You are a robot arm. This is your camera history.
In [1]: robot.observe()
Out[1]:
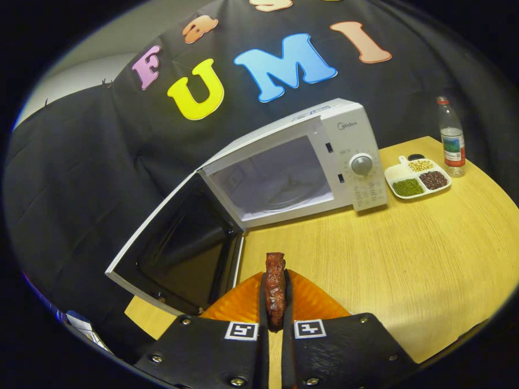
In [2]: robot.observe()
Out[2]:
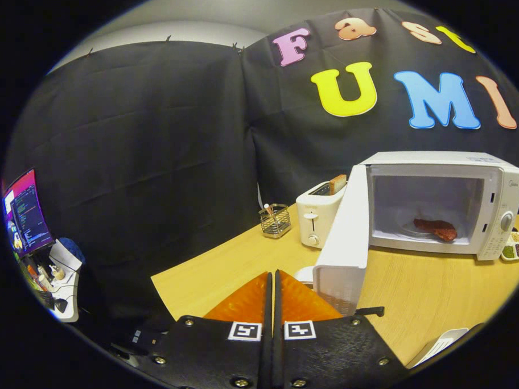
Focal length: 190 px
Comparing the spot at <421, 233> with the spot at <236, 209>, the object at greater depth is the spot at <236, 209>.
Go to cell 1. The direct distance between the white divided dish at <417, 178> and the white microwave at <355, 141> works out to 22.4 centimeters.
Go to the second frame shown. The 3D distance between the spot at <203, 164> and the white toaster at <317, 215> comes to 67.6 centimeters.
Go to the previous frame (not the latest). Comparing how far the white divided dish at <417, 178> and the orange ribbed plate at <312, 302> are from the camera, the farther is the white divided dish.
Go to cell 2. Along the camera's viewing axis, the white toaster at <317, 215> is 44.4 centimeters out.
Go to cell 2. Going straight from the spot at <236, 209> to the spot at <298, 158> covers 45.9 centimeters.
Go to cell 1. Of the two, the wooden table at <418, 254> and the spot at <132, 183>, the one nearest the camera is the wooden table at <418, 254>.
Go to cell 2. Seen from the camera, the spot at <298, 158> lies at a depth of 90.2 centimeters.
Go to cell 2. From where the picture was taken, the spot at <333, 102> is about 70.0 centimeters away.
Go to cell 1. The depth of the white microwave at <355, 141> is 26.2 centimeters.
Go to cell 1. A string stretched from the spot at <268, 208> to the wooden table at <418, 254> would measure 38.2 centimeters.
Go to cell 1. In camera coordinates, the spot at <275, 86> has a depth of 61.4 centimeters.
